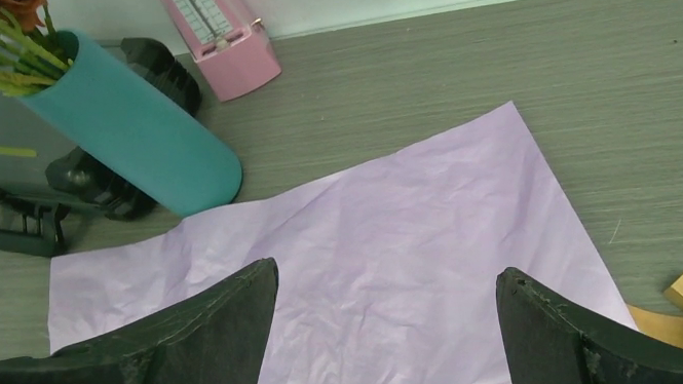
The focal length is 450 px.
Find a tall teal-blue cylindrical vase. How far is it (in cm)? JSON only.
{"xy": [104, 107], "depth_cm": 36.5}
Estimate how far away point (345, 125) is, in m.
0.531
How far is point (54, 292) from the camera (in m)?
0.483
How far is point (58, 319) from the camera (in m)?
0.469
